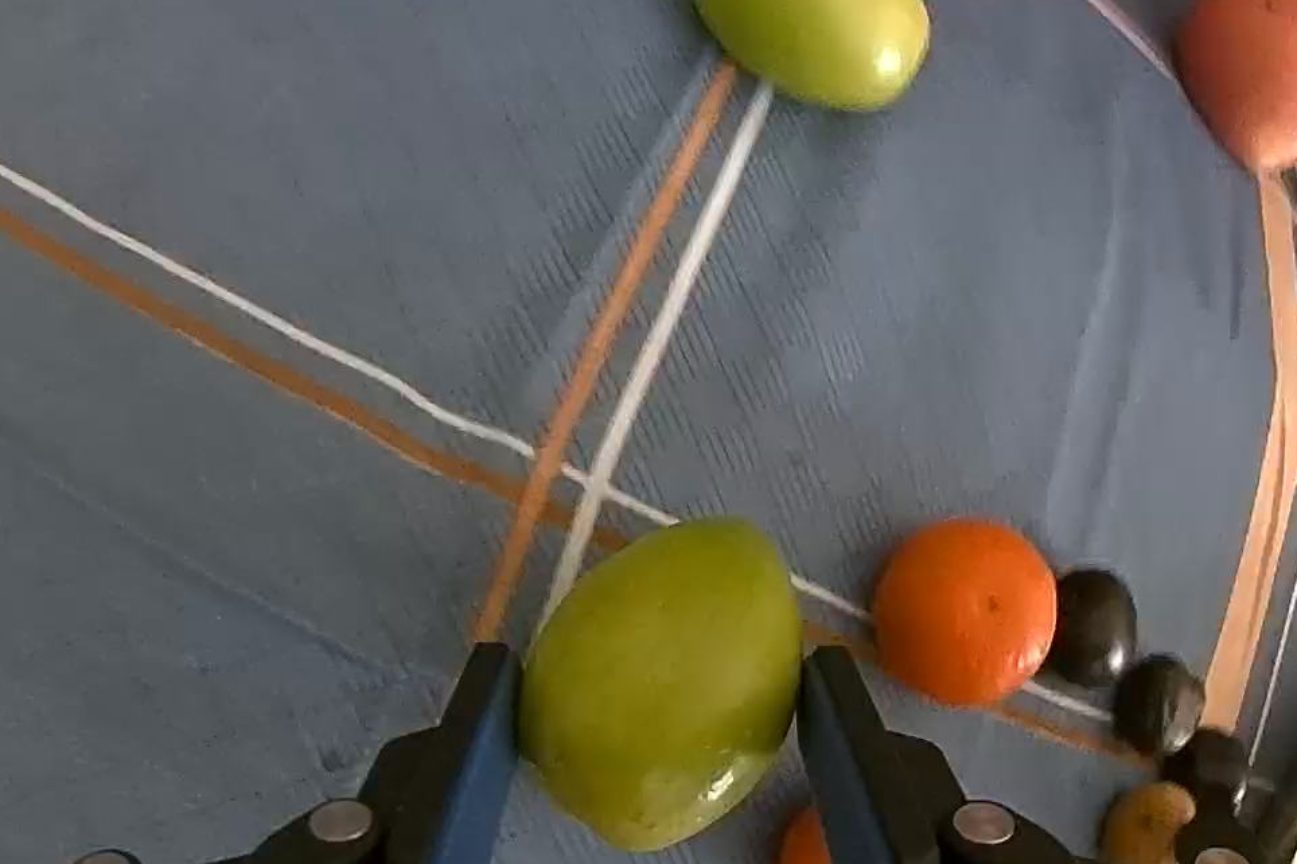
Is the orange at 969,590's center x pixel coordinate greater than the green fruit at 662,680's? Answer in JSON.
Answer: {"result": "yes"}
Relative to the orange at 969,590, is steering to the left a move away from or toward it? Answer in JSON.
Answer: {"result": "away from"}
